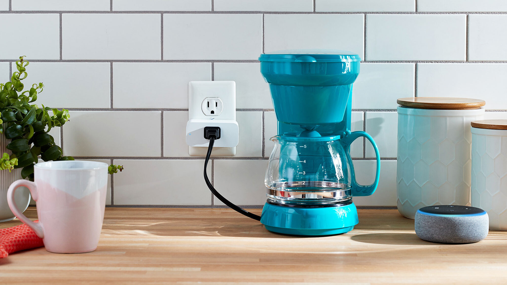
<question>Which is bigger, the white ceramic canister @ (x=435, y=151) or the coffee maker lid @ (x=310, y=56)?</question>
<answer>The white ceramic canister.</answer>
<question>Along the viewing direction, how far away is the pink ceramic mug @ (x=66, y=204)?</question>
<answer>34 inches.</answer>
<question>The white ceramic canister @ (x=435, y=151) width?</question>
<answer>4 inches.</answer>
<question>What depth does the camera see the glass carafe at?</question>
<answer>40 inches.</answer>
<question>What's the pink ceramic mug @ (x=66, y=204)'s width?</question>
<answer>5 inches.</answer>
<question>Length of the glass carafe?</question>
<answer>6 inches.</answer>
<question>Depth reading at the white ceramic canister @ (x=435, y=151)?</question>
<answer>40 inches.</answer>
